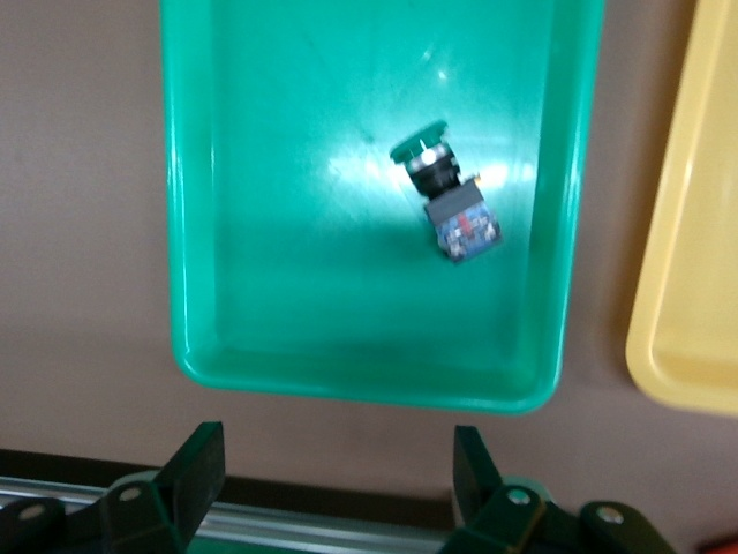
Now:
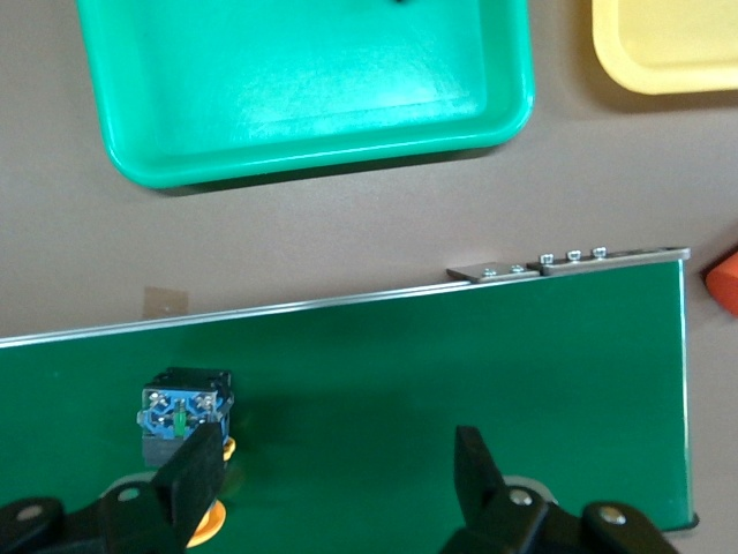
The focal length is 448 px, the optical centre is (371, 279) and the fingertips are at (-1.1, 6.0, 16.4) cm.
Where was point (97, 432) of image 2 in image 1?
out of view
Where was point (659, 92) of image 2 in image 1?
[679, 407]
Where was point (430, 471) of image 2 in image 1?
out of view
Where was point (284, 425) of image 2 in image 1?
out of view
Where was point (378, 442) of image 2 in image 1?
out of view
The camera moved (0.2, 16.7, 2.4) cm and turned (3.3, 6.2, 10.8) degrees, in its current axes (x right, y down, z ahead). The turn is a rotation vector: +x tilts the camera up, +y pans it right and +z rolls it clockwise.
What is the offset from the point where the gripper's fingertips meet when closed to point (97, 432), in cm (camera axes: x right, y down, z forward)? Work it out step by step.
In image 1: out of view, so can't triangulate
Estimated depth ≈ 22.8 cm
Right of the camera ≈ -14.2 cm
Down from the camera ≈ 7.9 cm
From the fingertips = (right, down, depth) − fingertips = (-14.2, 7.9, 22.8) − (-1.1, 6.0, 16.4) = (-13.1, 1.9, 6.4) cm
Is that point where the fingertips would close? no
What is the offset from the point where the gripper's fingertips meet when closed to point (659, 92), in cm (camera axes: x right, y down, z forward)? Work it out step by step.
In image 1: (679, 407)
Lens distortion: small
Without the rotation = (679, 407) rotated by (-3.3, -6.2, -10.8) degrees = (635, 373)
Parallax in y = 373 − 92 = 281 px
Pixels from centre = 373 − 279 = 94 px
Depth = (focal length × move down − pixels from centre × move ahead) / parallax = (448 × 16.7 − 94 × 2.4) / 281 = (7481.6 − 225.6) / 281 = 7256 / 281 = 25.8 cm
Right of the camera ≈ 16.8 cm
Down from the camera ≈ -10.9 cm
From the fingertips = (right, down, depth) − fingertips = (16.8, -10.9, 25.8) − (-1.1, 6.0, 16.4) = (17.9, -16.9, 9.4) cm
Is that point where the fingertips would close? no
